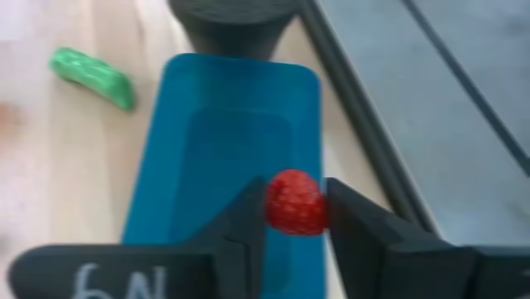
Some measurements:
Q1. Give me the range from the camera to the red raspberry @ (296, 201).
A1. 3.7 inches

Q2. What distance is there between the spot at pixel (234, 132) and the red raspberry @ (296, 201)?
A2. 7.4 inches

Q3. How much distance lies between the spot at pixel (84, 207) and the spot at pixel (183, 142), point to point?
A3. 4.0 inches

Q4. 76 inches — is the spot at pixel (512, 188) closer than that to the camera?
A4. yes

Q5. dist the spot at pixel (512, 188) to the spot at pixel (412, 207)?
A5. 55.8 inches

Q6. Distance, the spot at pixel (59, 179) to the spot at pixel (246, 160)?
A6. 6.7 inches

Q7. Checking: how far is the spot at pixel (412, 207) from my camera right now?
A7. 9.9 inches

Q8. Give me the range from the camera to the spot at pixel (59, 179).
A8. 9.3 inches

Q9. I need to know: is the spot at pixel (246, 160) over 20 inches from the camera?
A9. no

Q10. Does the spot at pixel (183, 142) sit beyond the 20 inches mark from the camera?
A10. no

